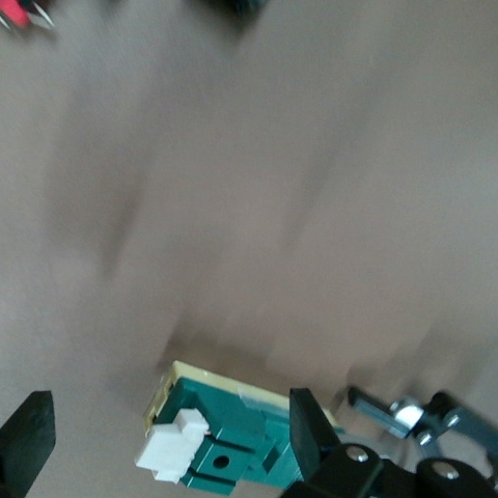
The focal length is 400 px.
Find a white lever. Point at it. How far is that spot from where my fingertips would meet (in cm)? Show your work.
Where the fingertips would meet: pixel (172, 396), depth ≈ 16.4 cm
White lever: pixel (170, 449), depth ≈ 19.0 cm
Forward = object depth - fingertip depth = 19.0 - 16.4 = 2.6 cm
Right of the fingertips ≈ -0.2 cm
Down from the fingertips ≈ 3.5 cm
Distance = √(forward² + right² + down²) = √(2.6² + (-0.2)² + 3.5²) = 4.4 cm
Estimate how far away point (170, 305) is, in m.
0.22
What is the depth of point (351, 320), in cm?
25.2
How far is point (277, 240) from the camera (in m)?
0.22
